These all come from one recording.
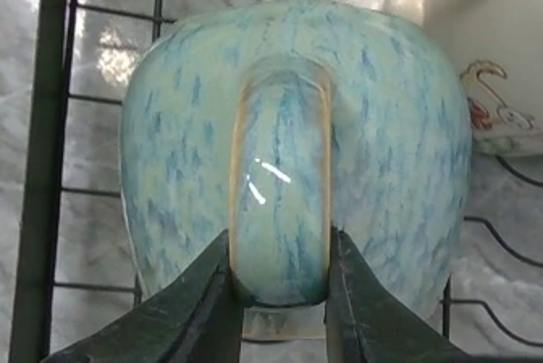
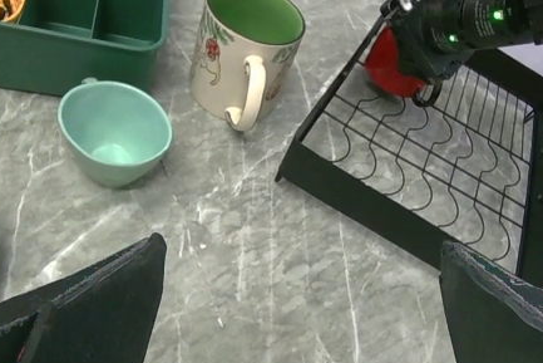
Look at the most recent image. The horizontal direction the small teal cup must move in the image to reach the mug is right.
